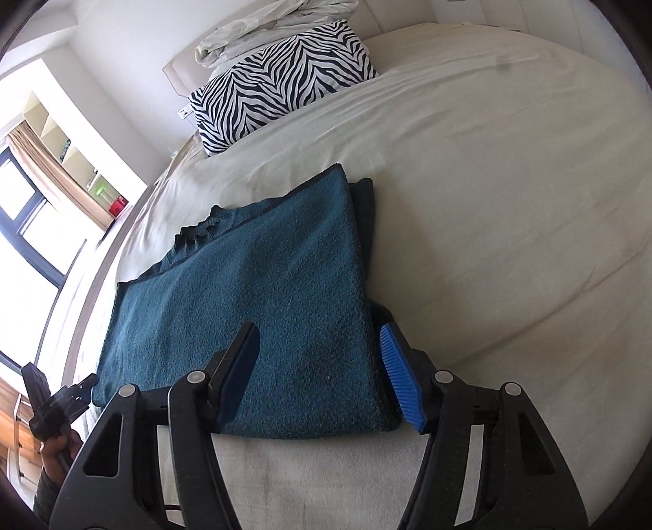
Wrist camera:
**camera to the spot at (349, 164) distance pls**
11.1 in

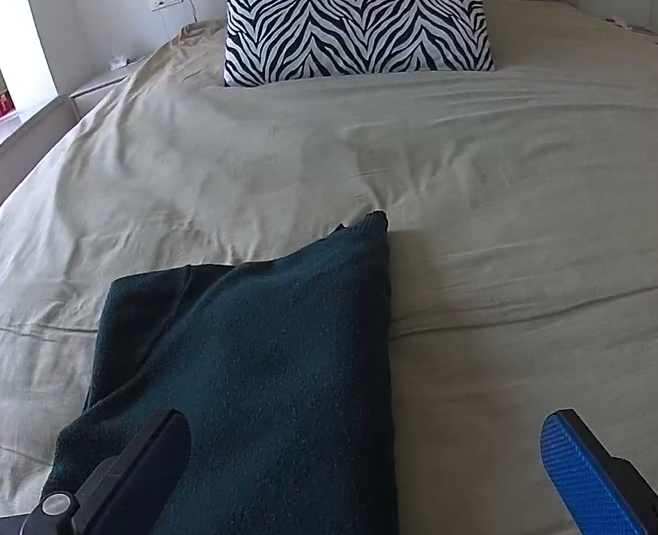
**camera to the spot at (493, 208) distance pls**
16.5 in

